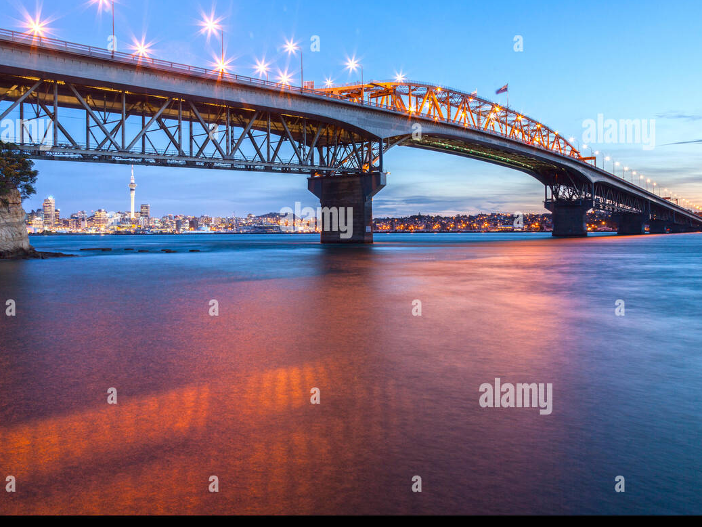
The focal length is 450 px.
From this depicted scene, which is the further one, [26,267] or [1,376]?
[26,267]

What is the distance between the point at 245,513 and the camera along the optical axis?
11.2ft

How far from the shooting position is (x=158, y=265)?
33846 mm

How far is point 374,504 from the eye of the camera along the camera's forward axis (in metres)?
3.60

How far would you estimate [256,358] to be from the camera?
319 inches

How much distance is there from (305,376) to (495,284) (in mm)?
15879

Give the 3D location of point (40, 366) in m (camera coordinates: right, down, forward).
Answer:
(-5.26, 1.75, 7.30)

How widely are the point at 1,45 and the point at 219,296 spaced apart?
2813 centimetres

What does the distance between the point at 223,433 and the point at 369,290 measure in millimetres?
13465

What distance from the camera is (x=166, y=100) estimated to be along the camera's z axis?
41856mm

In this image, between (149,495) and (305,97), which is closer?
(149,495)

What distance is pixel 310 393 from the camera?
6.20 meters

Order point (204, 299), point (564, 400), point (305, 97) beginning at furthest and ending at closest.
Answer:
point (305, 97)
point (204, 299)
point (564, 400)

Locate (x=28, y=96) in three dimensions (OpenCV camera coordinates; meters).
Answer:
(-24.64, -12.73, 32.23)

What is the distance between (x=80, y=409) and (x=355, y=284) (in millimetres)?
15121

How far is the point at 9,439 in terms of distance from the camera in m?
4.51

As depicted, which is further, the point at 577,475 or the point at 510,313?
the point at 510,313

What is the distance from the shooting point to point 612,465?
4369 mm

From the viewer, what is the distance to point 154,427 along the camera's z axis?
16.2ft

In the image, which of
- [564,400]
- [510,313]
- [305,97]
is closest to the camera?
[564,400]

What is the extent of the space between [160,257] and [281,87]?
21824mm

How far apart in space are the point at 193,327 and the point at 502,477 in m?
8.52

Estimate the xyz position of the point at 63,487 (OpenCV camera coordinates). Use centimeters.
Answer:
(-242, 188, 366)
